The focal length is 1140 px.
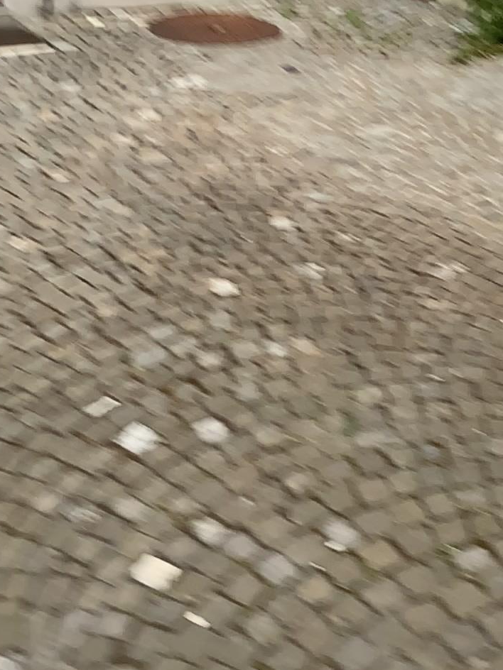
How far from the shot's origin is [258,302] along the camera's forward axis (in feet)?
10.5

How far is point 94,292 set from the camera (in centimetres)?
323

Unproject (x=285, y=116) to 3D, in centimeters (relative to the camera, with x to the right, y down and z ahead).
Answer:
(13, -88, 453)

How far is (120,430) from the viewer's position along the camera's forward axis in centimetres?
267

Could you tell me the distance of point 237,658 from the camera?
207 centimetres

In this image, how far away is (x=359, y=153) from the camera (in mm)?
4198

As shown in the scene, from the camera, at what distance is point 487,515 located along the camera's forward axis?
240cm

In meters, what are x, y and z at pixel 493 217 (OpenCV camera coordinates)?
(0.80, -0.39, 3.72)

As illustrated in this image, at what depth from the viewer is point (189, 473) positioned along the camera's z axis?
2537mm

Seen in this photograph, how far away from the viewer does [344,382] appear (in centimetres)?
284

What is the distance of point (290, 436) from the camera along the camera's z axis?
265cm

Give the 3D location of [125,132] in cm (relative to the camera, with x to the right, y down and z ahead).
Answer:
(-47, -77, 432)
